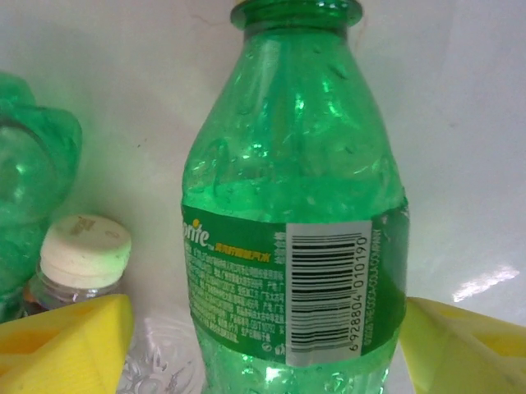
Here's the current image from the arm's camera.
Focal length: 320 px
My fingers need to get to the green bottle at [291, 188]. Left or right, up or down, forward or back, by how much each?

0.5cm right, 4.3cm up, 0.6cm back

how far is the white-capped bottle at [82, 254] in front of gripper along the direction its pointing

3.0cm

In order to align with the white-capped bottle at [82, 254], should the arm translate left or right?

Left

